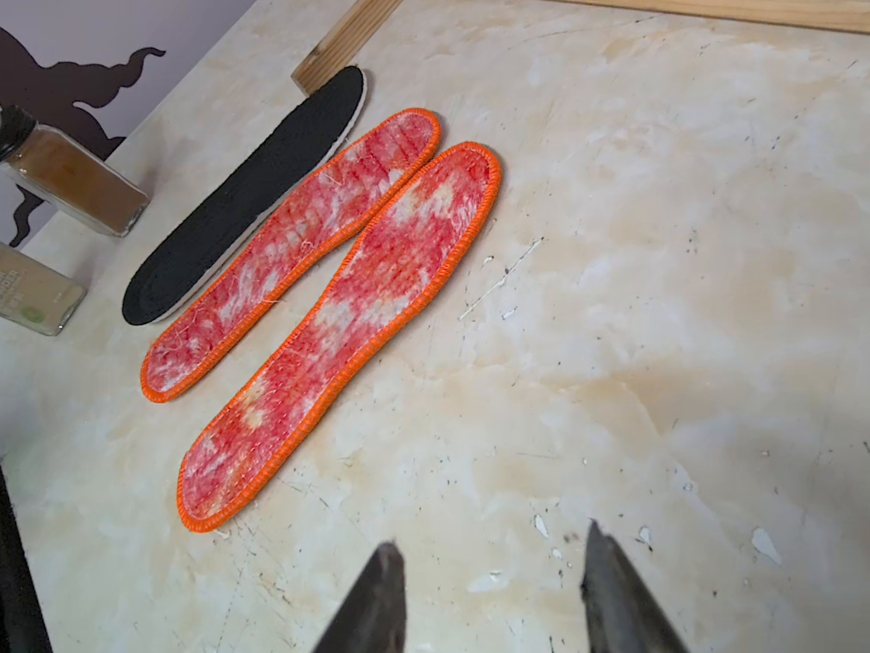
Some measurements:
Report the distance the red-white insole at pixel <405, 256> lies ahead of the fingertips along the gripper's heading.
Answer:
20.2 centimeters along the approach axis.
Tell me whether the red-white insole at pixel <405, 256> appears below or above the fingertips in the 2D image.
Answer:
In the 2D image, the red-white insole at pixel <405, 256> is above the fingertips.
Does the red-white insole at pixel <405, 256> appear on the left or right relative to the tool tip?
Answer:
Left, that's it.
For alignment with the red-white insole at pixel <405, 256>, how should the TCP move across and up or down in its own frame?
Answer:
It's 5.1 centimeters left and 3.6 centimeters down in the gripper's frame.
